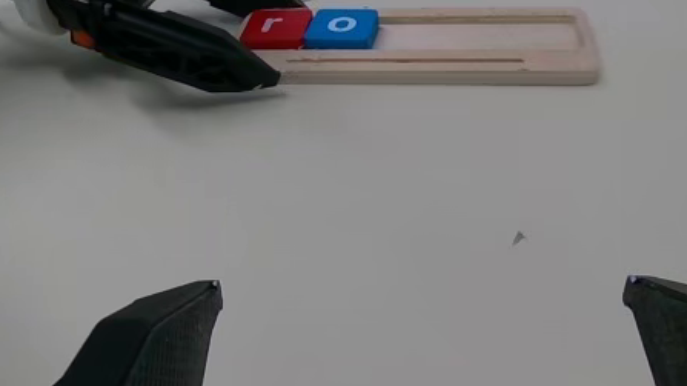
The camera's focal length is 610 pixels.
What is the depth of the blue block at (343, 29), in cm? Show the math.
True size ~ 3.3 cm
Edges: (308, 29), (377, 29)
Size in the image = 377 - 308 = 69 px
Distance = focal length * true size / size in the image = 610 * 3.3 / 69 = 29.2 cm
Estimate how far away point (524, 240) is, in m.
0.20
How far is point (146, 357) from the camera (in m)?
0.07
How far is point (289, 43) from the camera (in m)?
0.28
